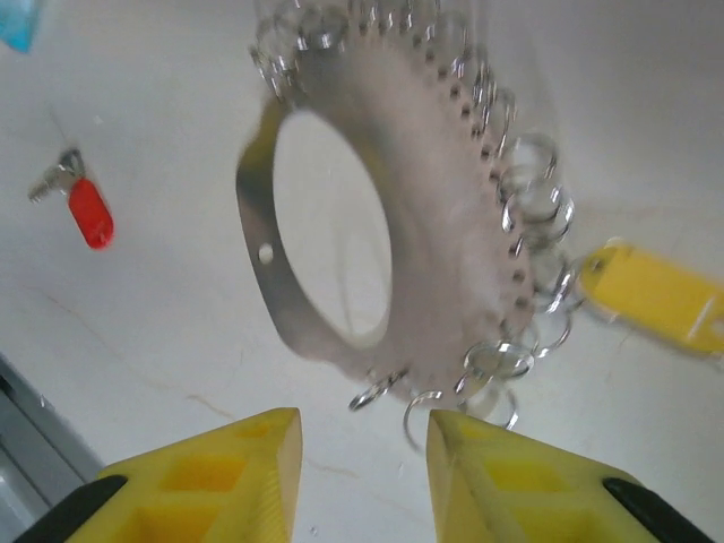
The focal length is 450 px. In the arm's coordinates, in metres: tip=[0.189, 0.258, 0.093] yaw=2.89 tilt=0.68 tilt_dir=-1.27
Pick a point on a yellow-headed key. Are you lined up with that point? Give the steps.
Yellow-headed key: pixel (662, 296)
Where the gripper would land if it went straight down: (449, 381)
Gap right in the picture: about 0.071 m
Gap up in the picture: about 0.031 m
Picture right, in the arm's axes = (cos(yaw), sin(yaw)) = (cos(2.89), sin(2.89)) = (-0.969, 0.249)
Picture up, in the arm's axes = (-sin(yaw), cos(yaw)) = (-0.249, -0.969)
Move = gap right * picture right + gap up * picture up = 0.071 * (-0.969, 0.249) + 0.031 * (-0.249, -0.969) = (-0.077, -0.012) m
Target = tip + move = (0.189, 0.258) + (-0.077, -0.012) = (0.112, 0.246) m
Length of the move = sqrt((-0.077)^2 + (-0.012)^2) = 0.078 m
Lined up (within 0.02 m)? 0.078 >= 0.02, so no
